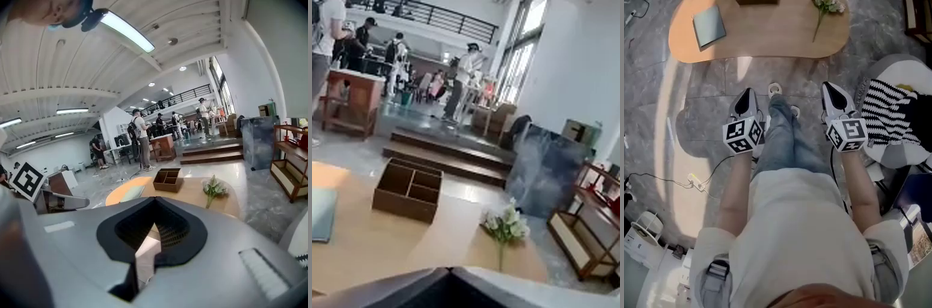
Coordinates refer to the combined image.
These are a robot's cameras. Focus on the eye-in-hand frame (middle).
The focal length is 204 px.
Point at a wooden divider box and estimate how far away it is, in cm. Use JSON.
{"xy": [413, 187], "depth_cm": 63.8}
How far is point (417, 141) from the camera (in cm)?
237.8
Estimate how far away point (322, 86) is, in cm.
166.6
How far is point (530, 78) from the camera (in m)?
3.285
